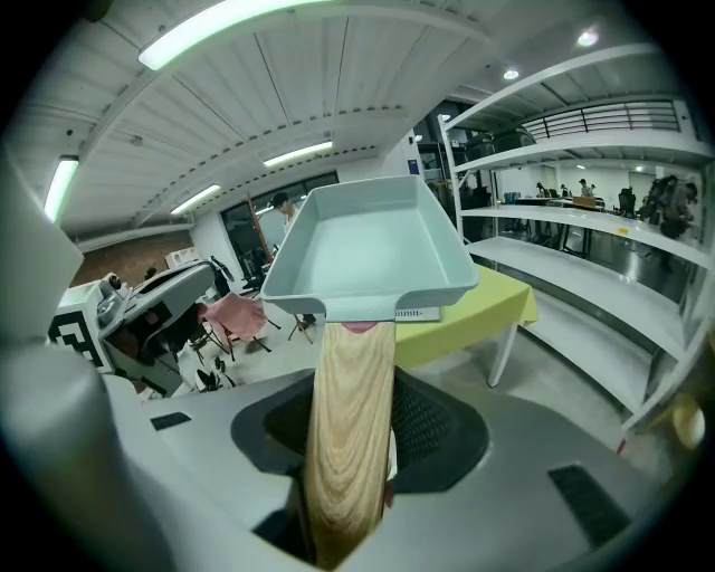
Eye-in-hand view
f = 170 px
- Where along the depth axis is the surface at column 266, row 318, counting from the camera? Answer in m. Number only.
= 2.13
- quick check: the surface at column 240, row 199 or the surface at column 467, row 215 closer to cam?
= surface at column 467, row 215
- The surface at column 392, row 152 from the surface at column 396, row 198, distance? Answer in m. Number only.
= 5.24
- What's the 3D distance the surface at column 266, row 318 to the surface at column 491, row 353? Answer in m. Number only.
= 2.56
